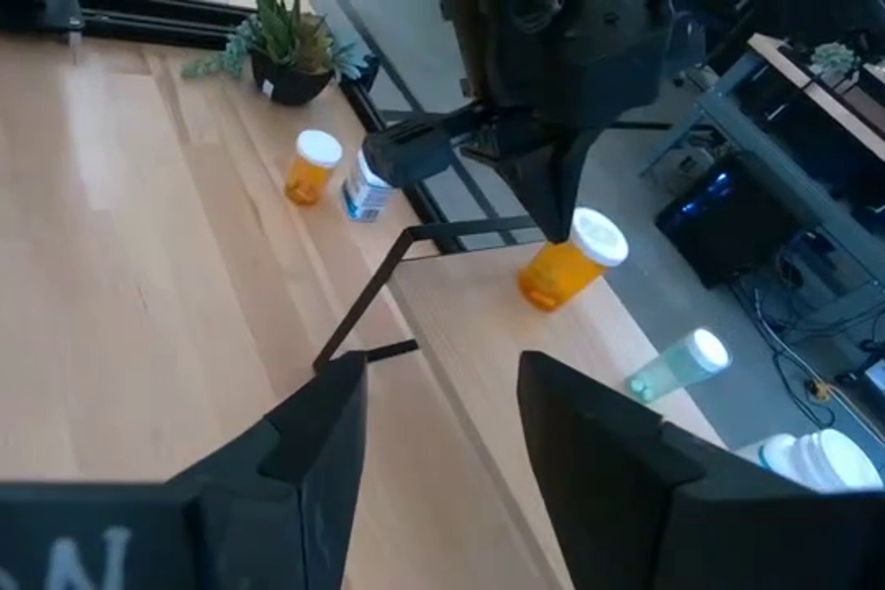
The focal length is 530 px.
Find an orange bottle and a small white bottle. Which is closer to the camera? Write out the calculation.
Orange bottle: pixel (571, 263), depth ≈ 35.8 cm
Small white bottle: pixel (366, 190), depth ≈ 54.6 cm
Compare the depths: 35.8 < 54.6
Closer to the camera: orange bottle
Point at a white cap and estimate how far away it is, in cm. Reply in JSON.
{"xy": [600, 240], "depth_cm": 35.0}
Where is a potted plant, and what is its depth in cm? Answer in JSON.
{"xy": [282, 38], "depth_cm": 56.9}
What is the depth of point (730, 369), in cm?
229.0
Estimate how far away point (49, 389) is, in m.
0.354
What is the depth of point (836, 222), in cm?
246.5
